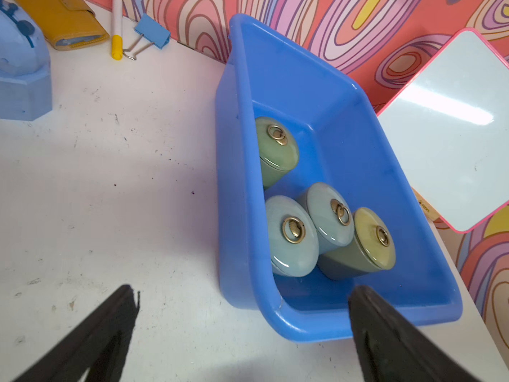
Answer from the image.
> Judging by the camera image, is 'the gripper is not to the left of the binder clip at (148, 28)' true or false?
true
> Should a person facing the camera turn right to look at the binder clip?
yes
